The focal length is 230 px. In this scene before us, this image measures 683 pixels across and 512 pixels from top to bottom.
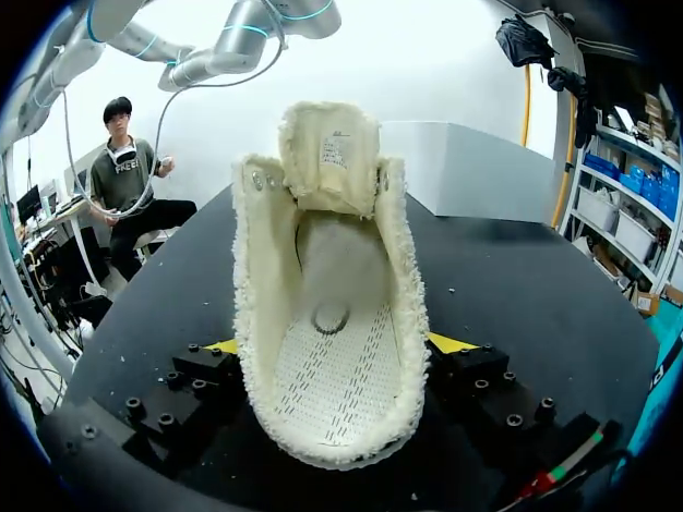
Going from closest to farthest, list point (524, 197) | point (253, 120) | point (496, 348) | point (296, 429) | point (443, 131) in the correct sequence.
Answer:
point (296, 429) → point (496, 348) → point (443, 131) → point (524, 197) → point (253, 120)

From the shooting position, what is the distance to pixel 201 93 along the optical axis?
1042 mm

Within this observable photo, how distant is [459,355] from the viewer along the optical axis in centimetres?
7.6

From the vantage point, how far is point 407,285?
0.09m

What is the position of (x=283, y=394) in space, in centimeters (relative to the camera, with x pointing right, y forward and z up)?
(-2.5, 8.4, -6.0)

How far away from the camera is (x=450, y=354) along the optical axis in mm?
79

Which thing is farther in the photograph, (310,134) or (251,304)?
(310,134)

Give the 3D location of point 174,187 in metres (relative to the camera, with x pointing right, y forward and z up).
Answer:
(-1.318, 1.401, 0.534)

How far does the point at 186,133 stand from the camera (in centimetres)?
119.0

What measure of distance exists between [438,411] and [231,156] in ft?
5.46

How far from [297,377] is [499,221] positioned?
0.39 metres

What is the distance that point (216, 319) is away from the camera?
139mm

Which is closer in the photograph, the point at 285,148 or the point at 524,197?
the point at 285,148

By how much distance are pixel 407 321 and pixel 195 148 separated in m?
1.78

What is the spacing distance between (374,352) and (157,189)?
2.07 m

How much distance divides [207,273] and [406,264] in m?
0.17

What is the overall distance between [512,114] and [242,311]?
2100 millimetres

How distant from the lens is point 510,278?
0.617ft

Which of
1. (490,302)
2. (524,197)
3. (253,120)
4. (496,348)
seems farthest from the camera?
(253,120)

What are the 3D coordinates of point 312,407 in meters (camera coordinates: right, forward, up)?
(-0.012, 0.081, -0.064)

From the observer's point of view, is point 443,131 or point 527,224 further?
point 527,224

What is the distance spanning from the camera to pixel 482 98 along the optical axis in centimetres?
114.8

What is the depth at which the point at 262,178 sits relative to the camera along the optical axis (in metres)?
0.12
